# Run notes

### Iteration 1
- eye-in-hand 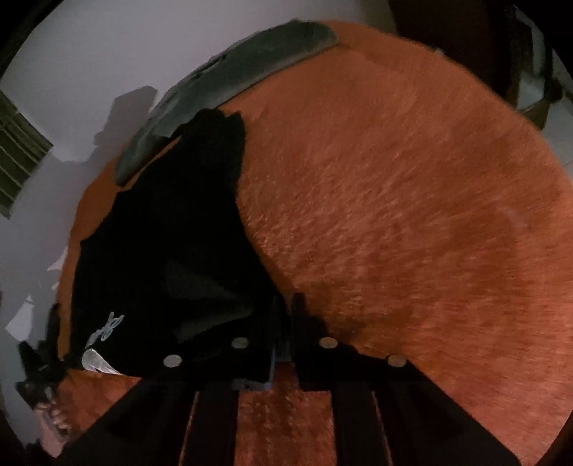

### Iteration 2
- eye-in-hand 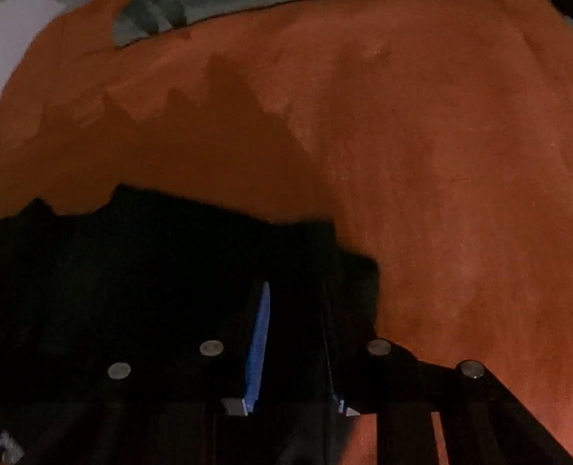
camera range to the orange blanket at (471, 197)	164 mm
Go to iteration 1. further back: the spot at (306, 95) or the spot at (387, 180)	the spot at (306, 95)
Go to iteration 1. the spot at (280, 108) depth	218 mm
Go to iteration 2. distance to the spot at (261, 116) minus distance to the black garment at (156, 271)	30 mm
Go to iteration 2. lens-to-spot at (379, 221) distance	174 mm
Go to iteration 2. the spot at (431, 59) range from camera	203 mm
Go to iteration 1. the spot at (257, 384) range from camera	68 mm
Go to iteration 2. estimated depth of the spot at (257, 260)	179 mm
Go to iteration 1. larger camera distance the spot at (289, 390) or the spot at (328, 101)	the spot at (328, 101)
